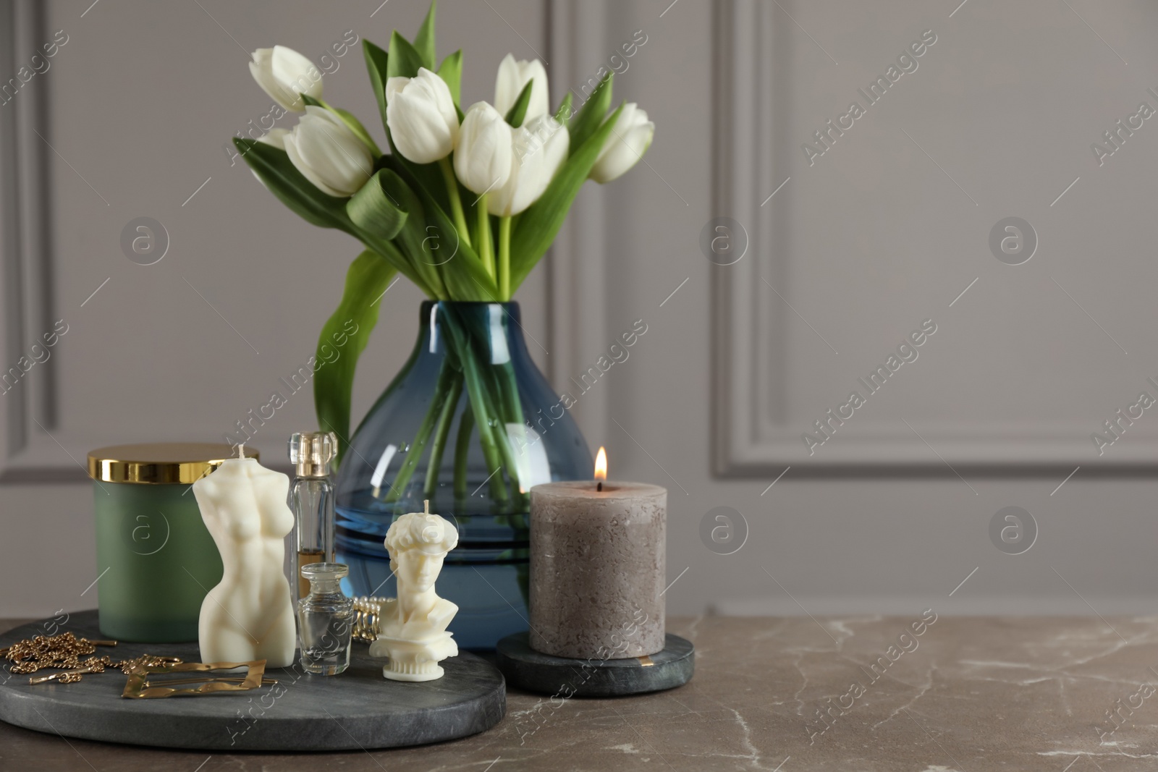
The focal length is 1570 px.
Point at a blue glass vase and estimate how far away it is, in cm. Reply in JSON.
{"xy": [461, 464], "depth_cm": 86.1}
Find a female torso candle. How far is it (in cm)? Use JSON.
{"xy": [247, 566], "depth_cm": 78.6}
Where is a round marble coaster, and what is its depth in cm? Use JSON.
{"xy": [596, 671], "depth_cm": 81.2}
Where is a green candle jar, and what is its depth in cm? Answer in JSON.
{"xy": [153, 538], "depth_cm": 83.9}
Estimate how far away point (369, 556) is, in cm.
86.7
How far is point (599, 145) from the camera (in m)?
0.910
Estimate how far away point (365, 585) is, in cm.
87.4
